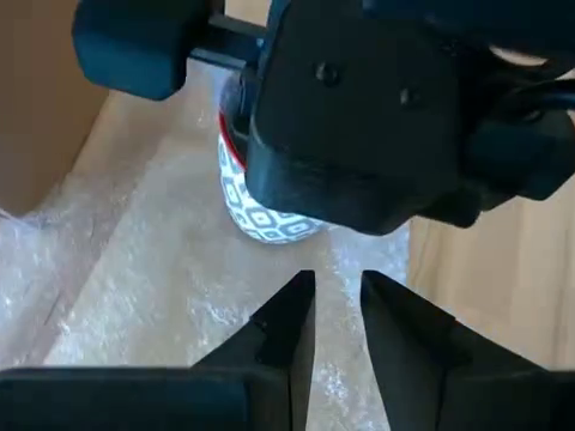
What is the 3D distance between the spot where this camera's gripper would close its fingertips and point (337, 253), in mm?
156

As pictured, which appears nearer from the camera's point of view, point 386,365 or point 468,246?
point 386,365

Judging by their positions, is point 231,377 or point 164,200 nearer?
point 231,377

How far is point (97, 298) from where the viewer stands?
0.780 feet

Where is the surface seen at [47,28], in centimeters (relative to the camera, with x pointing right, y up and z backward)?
(-12.6, 9.8, -20.7)

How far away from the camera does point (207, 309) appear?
0.243 meters

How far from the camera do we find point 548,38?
62mm

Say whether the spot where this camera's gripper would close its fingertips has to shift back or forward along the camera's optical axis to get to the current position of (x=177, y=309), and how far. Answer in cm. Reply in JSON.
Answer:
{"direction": "forward", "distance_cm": 13.2}

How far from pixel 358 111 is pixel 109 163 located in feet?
0.750

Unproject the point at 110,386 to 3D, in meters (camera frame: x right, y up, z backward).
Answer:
(-0.016, -0.015, -0.035)

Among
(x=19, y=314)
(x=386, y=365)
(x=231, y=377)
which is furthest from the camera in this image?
(x=19, y=314)

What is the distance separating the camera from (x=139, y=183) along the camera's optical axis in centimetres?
26.5

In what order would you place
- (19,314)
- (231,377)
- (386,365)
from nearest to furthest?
1. (231,377)
2. (386,365)
3. (19,314)

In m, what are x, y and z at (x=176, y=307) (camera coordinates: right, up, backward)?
(-0.068, -0.056, -0.241)

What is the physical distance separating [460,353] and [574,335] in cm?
27.6

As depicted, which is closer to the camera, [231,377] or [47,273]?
[231,377]

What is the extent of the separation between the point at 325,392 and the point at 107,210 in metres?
0.180

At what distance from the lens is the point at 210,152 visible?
10.95 inches

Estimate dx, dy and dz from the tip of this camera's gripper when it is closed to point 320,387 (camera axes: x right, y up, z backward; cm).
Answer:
(0.5, -8.4, -12.5)

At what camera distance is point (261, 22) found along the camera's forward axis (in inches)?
12.78

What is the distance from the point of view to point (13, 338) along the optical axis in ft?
0.743

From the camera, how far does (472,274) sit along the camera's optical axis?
0.270 m

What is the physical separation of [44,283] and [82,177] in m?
0.071

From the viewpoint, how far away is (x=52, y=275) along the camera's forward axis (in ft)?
0.786

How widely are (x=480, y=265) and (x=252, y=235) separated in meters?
0.166

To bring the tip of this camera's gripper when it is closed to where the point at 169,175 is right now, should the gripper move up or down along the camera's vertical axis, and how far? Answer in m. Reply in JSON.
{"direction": "up", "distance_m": 0.047}

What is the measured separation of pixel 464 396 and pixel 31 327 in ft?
0.824
